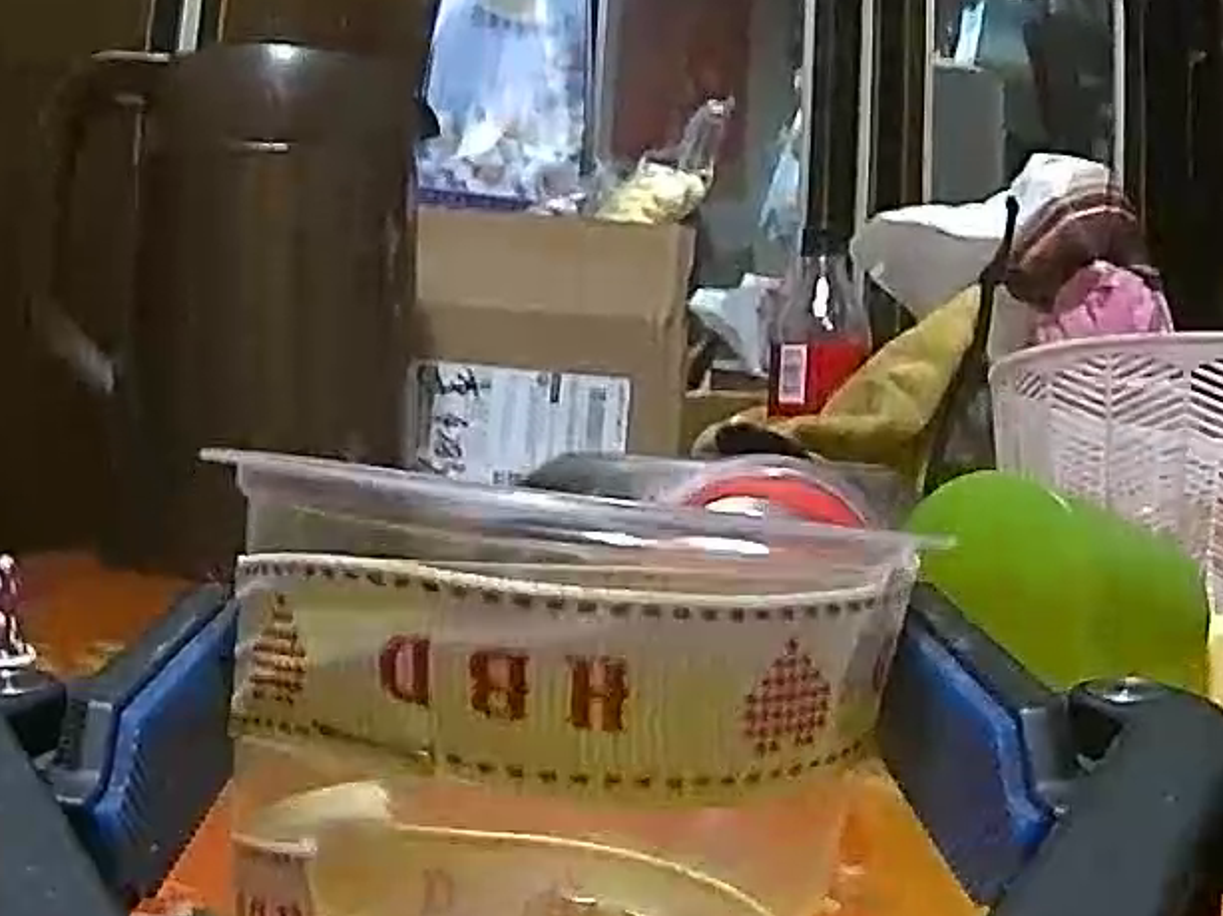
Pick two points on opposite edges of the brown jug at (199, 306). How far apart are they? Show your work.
True size ≈ 18.4 cm
Endpoints: (31, 299), (411, 317)
Size in the image = √((411 - 31)² + (317 - 299)²) = 380 px
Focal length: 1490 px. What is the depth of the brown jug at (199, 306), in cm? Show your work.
Depth = focal length × true size / size in the image = 1490 × 18.4 / 380 = 72.1 cm
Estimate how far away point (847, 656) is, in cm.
11.0
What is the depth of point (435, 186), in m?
1.235
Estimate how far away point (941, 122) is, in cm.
136.1
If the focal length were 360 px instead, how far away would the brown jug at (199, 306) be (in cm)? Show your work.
Depth = focal length × true size / size in the image = 360 × 18.4 / 380 = 17.4 cm
